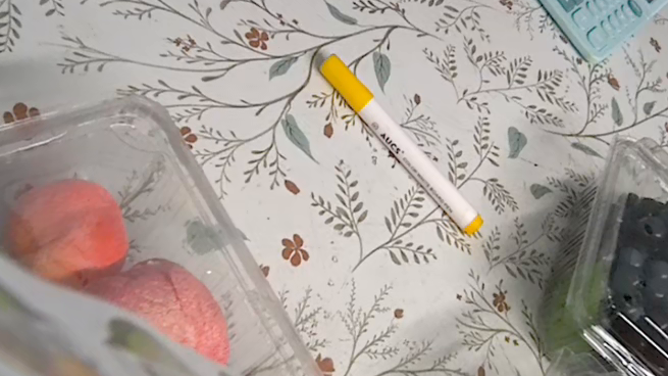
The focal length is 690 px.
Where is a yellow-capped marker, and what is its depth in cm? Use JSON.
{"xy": [341, 77], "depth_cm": 43.2}
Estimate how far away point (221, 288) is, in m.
0.340
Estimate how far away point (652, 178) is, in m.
0.489
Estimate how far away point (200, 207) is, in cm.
35.1
